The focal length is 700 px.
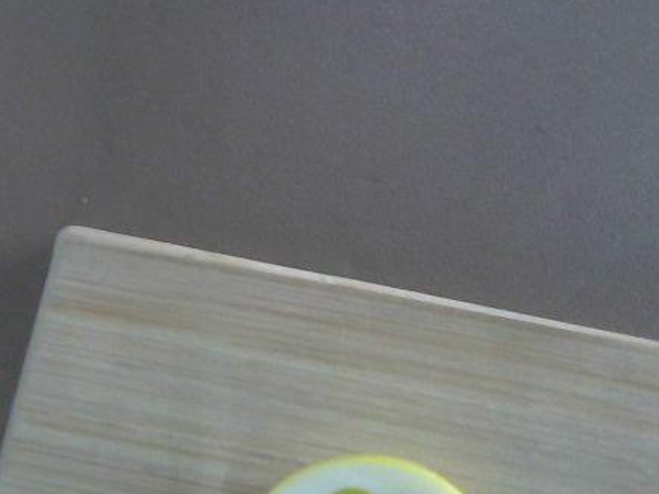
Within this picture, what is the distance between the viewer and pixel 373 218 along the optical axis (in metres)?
0.183

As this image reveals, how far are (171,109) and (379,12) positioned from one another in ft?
0.205

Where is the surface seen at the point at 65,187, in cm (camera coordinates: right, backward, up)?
(-6.9, -18.0, 1.6)

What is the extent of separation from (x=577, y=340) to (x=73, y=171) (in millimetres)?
132

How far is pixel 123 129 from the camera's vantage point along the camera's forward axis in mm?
182

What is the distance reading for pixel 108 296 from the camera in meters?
0.161

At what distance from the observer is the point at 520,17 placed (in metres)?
0.192

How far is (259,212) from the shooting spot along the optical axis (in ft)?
0.596

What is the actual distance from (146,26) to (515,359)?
12.8 centimetres

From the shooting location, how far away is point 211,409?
159 millimetres

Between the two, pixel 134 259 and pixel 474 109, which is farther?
pixel 474 109

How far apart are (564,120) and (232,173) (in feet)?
0.294

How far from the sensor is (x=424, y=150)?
0.610 ft

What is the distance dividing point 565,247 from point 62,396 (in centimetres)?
12.9

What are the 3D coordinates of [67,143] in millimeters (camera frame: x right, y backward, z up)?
(-69, -181, 27)

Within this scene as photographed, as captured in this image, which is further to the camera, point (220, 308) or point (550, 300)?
point (550, 300)

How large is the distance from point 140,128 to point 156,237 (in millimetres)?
30

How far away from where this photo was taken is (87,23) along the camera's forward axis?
185mm

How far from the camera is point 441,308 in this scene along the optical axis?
0.165 metres

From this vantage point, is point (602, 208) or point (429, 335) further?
point (602, 208)

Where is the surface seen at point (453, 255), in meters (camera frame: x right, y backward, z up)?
(0.032, -0.183, -0.002)
